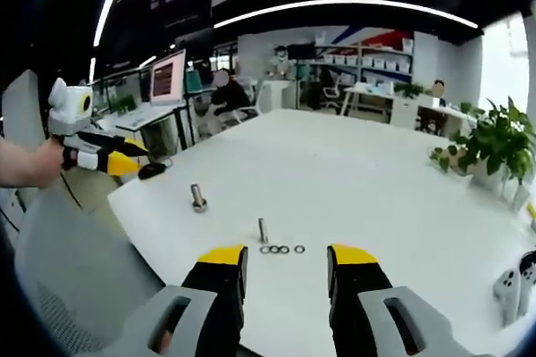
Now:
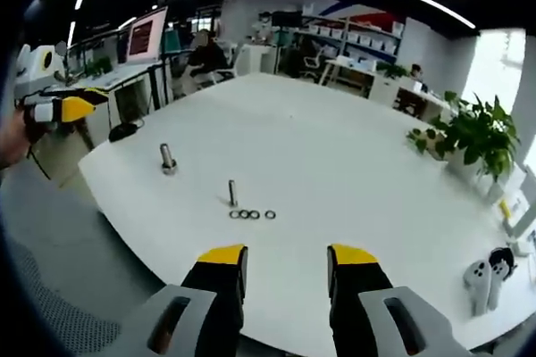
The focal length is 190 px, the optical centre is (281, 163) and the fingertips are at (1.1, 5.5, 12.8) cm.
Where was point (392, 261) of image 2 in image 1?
[416, 281]
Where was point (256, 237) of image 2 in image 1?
[285, 269]
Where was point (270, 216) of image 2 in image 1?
[299, 251]
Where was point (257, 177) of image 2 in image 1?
[286, 213]
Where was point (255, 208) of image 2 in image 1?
[285, 243]
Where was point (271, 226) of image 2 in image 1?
[300, 259]
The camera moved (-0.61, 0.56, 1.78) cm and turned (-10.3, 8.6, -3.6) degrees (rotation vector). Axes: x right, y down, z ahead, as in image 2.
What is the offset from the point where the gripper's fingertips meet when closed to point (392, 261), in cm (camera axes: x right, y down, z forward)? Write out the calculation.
In image 1: (416, 281)
Lens distortion: too large to triangulate
Estimated depth ≈ 25.6 cm
Right of the camera ≈ 19.4 cm
Down from the camera ≈ 17.0 cm
From the fingertips = (right, down, depth) − fingertips = (19.4, 17.0, 25.6) − (1.1, 5.5, 12.8) = (18.3, 11.5, 12.8) cm
Between the fingers? no
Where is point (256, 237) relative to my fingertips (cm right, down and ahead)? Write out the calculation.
In image 1: (285, 269)
Lens distortion: too large to triangulate
Estimated depth ≈ 27.9 cm
Right of the camera ≈ -3.8 cm
Down from the camera ≈ 11.6 cm
From the fingertips = (right, down, depth) − fingertips = (-3.8, 11.6, 27.9) − (1.1, 5.5, 12.8) = (-4.9, 6.1, 15.1) cm
Between the fingers? no
